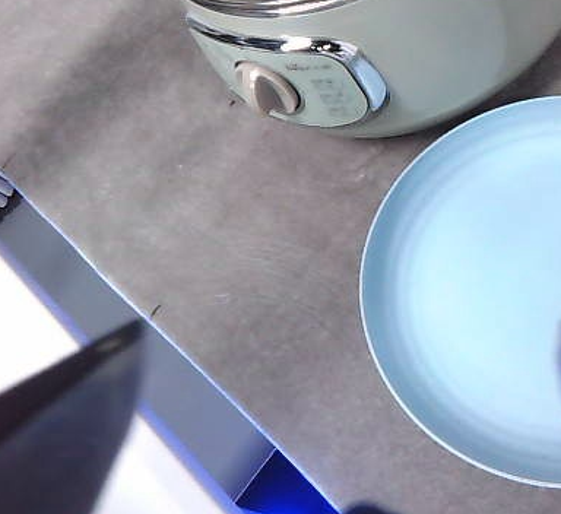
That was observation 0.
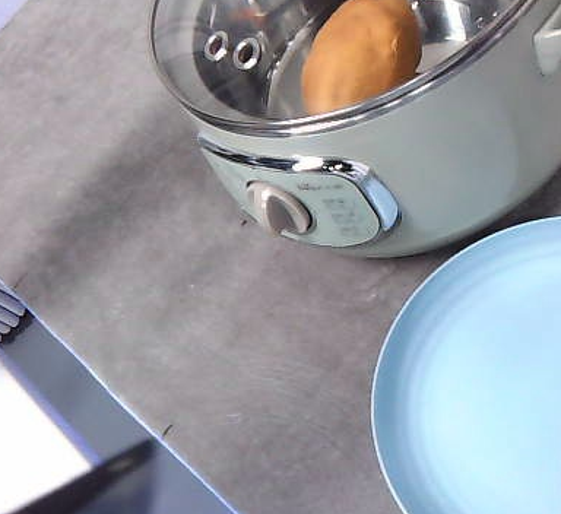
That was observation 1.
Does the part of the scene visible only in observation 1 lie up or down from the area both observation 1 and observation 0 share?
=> up
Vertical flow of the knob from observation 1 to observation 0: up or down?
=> up
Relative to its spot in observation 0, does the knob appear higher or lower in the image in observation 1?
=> lower
